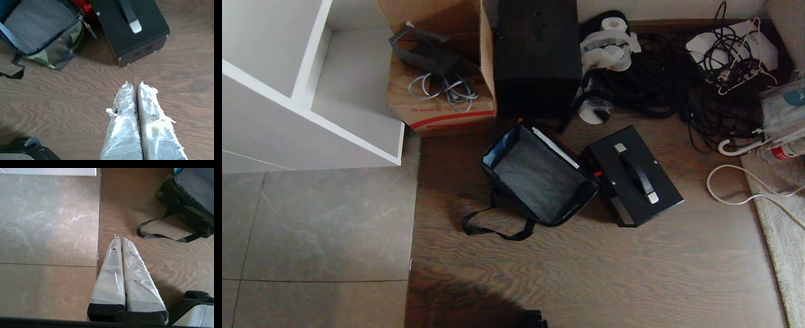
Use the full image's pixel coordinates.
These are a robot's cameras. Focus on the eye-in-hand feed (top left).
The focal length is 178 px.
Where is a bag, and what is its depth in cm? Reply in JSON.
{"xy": [39, 25], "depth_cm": 65.4}
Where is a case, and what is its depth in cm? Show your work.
Pixel: (135, 36)
Endpoints: (104, 34), (160, 10)
Apparent span = sqrt((160 - 104)^2 + (34 - 10)^2) = 61 px
Real span ≈ 16.7 cm
Depth = focal length * real span / apparent span = 178 * 16.7 / 61 = 48.7 cm
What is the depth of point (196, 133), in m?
0.593
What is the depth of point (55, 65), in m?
0.595
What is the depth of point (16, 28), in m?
0.662
